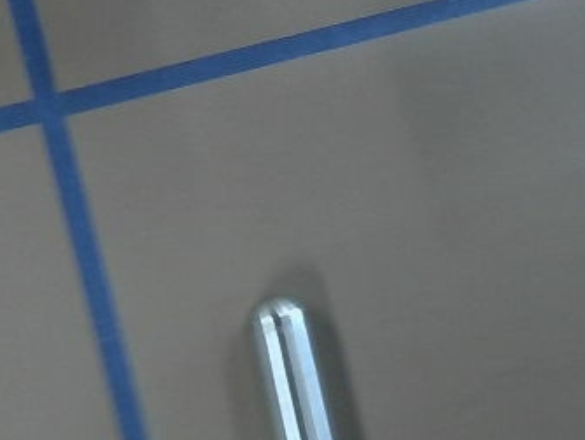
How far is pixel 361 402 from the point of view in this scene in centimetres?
32.0

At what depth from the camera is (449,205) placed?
333mm

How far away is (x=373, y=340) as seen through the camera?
0.324 meters

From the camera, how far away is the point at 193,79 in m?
0.332

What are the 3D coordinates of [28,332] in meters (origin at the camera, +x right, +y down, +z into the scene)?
(-0.100, 0.043, 0.316)

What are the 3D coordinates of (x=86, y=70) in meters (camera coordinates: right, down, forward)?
(-0.081, -0.059, 0.330)

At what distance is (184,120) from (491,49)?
13.1 centimetres

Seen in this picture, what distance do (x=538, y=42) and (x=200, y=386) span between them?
20.0cm

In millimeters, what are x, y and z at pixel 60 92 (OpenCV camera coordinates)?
(-91, -50, 328)

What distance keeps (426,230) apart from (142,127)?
0.397 ft

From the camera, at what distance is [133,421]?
0.315 meters

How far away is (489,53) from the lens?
342mm

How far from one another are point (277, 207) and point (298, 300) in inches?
1.50

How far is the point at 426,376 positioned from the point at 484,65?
0.132 metres

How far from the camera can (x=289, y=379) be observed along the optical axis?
30.9cm

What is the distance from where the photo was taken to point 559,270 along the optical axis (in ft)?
1.090

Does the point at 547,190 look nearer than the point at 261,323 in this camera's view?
No

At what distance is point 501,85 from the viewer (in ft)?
1.116

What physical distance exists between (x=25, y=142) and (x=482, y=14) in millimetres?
193
